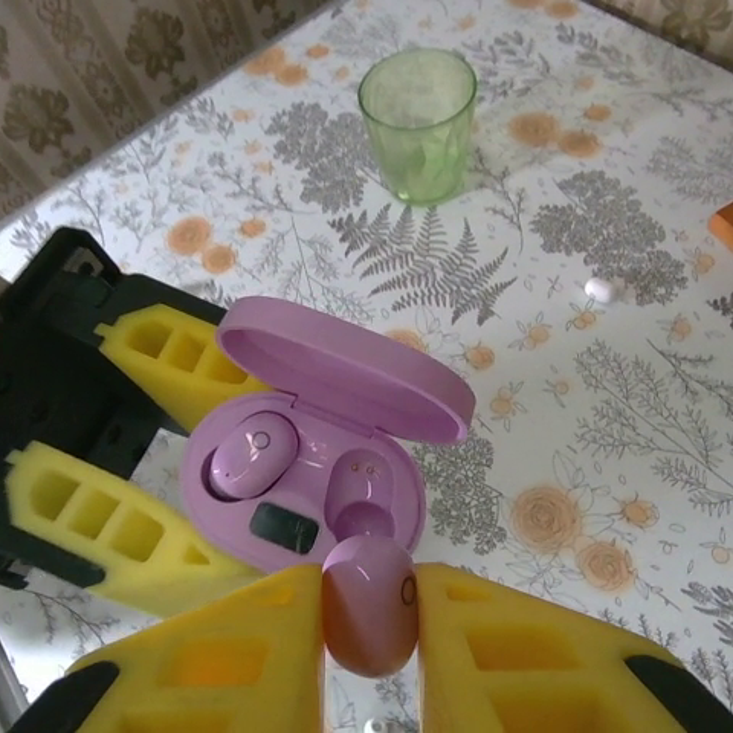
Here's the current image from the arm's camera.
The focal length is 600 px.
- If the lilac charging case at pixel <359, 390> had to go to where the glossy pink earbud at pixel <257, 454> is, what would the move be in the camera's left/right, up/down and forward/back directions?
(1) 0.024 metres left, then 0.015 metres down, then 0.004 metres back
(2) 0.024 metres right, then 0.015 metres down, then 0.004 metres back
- 1
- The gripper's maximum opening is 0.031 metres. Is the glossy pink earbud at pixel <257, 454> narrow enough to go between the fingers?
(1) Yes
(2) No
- 1
